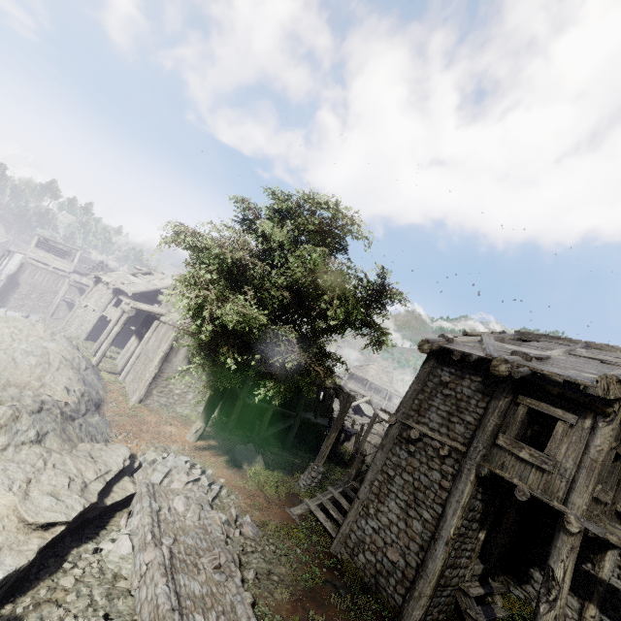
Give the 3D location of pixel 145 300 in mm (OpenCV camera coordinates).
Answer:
(-16176, -996, 30359)

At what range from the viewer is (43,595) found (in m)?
5.78

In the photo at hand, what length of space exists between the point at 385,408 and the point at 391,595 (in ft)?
182

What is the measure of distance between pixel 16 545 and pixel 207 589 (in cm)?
371

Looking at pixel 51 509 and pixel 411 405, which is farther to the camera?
pixel 411 405

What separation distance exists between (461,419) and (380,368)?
185ft

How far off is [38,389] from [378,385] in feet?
181

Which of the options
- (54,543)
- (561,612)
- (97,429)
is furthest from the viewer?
(97,429)

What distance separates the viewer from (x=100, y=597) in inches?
240

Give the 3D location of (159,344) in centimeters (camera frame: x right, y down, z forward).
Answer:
(-954, 218, 1964)

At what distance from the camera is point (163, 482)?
409 inches

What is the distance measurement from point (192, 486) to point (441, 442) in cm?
822

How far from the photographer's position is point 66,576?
20.7 feet

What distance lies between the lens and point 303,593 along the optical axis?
7930 millimetres

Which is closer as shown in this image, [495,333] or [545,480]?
[545,480]

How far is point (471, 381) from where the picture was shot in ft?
32.4

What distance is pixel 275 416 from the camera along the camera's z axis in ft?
77.5

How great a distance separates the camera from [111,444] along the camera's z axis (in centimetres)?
1124

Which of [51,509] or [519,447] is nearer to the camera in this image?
[51,509]

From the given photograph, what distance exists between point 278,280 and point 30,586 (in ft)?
35.9

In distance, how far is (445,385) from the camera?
34.1 ft

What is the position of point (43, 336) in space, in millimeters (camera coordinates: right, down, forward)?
(-15309, 1473, 17781)

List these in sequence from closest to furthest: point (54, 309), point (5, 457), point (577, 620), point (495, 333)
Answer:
1. point (5, 457)
2. point (577, 620)
3. point (495, 333)
4. point (54, 309)
